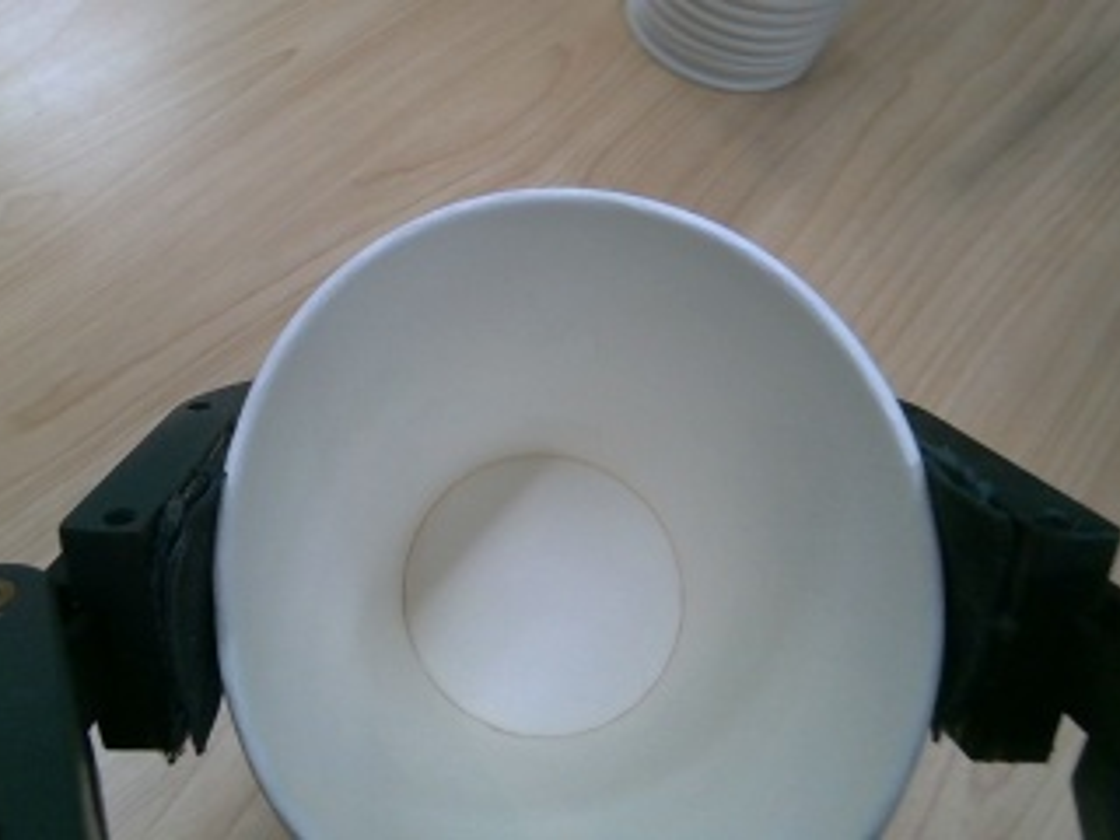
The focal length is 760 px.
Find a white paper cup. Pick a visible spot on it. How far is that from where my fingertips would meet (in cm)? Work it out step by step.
Where the fingertips would meet: at (526, 471), depth ≈ 11.4 cm
White paper cup: at (743, 43), depth ≈ 25.0 cm
Forward = object depth - fingertip depth = 25.0 - 11.4 = 13.6 cm
Right of the fingertips ≈ 8.4 cm
Down from the fingertips ≈ -13.3 cm
Total distance = √(forward² + right² + down²) = √(13.6² + 8.4² + (-13.3)²) = 20.8 cm
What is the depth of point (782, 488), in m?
0.09
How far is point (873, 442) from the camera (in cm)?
7.9
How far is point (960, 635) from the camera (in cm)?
7.1
